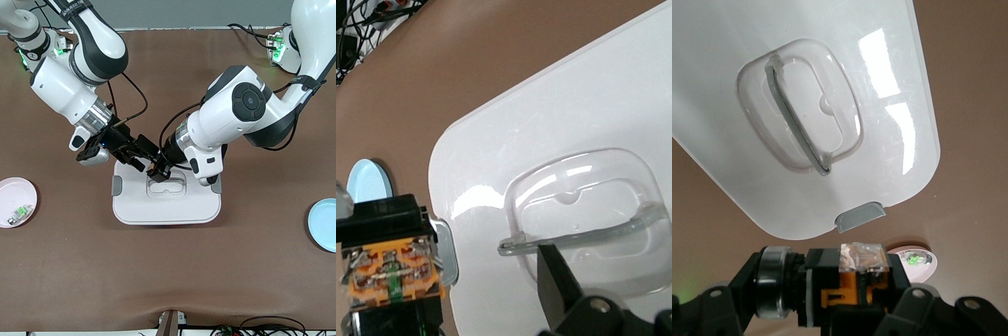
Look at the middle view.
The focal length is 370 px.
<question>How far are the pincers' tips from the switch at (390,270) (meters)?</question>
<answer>Straight-line range from the fingertips to the switch at (390,270): 0.057 m.</answer>
